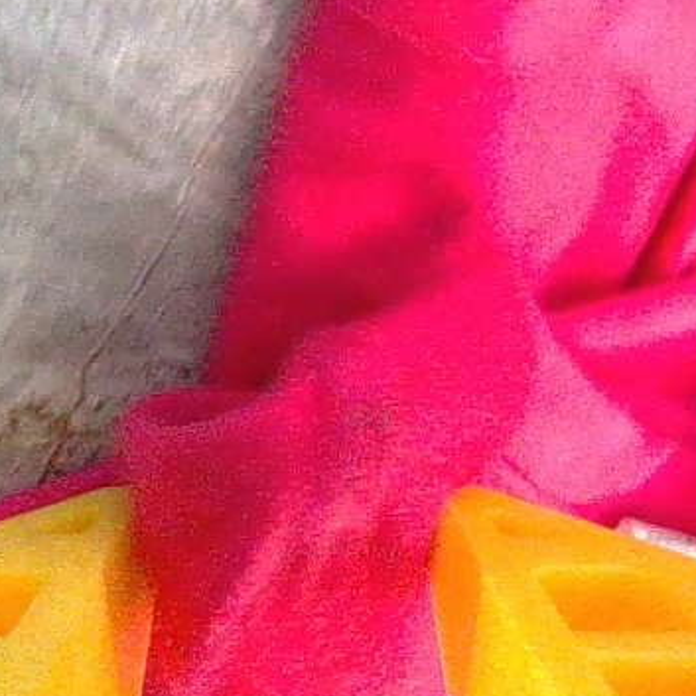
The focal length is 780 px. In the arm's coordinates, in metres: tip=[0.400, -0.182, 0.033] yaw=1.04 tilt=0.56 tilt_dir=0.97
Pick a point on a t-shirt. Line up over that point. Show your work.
T-shirt: at (568, 158)
Spot straight below the gripper: (292, 528)
Error right in the picture: about 0.047 m
Error up in the picture: about 0.036 m
Picture right, in the arm's axes = (cos(yaw), sin(yaw)) = (cos(1.04), sin(1.04)) = (0.506, 0.862)
Picture up, in the arm's axes = (-sin(yaw), cos(yaw)) = (-0.862, 0.506)
Move = error right * picture right + error up * picture up = 0.047 * (0.506, 0.862) + 0.036 * (-0.862, 0.506) = (-0.007, 0.059) m
New position = tip + move = (0.400, -0.182) + (-0.007, 0.059) = (0.393, -0.123) m
Distance to move = sqrt((-0.007)^2 + 0.059^2) = 0.059 m
Already lined up (within 0.02 m)? 0.059 >= 0.02, so no
